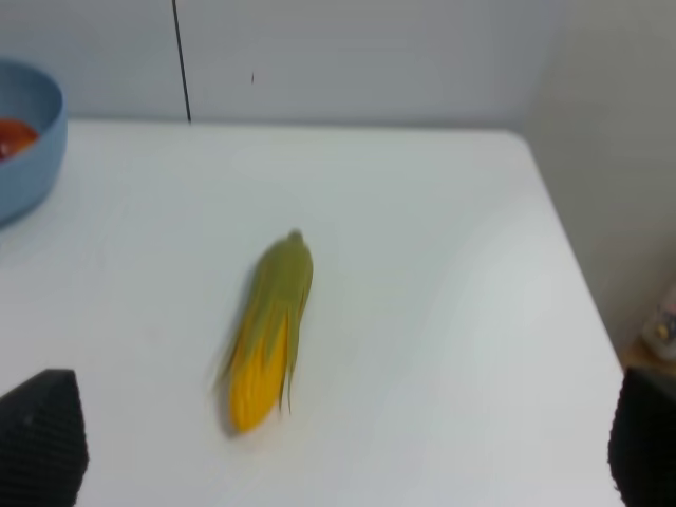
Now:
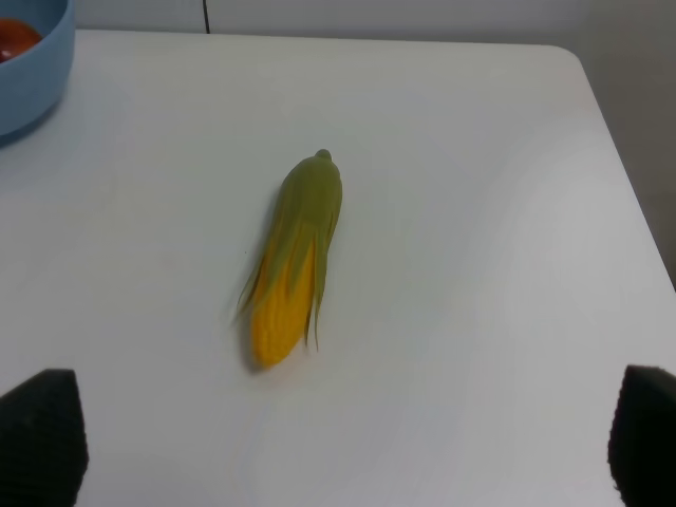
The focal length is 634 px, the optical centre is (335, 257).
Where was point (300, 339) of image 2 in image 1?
[274, 405]
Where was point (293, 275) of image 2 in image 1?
[267, 346]
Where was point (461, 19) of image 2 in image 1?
[417, 110]
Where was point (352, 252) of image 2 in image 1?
[321, 323]
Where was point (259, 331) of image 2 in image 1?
[236, 399]
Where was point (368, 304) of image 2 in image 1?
[336, 371]
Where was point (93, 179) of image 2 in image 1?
[83, 260]
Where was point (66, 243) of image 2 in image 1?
[57, 321]
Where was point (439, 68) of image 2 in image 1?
[399, 153]
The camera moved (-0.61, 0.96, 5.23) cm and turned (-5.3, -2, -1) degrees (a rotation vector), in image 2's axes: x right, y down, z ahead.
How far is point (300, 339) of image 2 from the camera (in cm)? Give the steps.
Match in image 1: (274, 405)
Lens distortion: small
With the camera's turn undone = (274, 405) rotated by (5.3, 2, 1) degrees = (295, 343)
Disparity in x = 295 - 300 = -5 px, too small to triangulate
Depth by eye ≈ 44.3 cm
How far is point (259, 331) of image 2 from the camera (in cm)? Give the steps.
Match in image 1: (236, 399)
Lens distortion: small
With the camera's turn undone = (236, 399) rotated by (5.3, 2, 1) degrees = (258, 336)
Disparity in y = 336 - 331 = 5 px, too small to triangulate
Depth by eye ≈ 40.5 cm
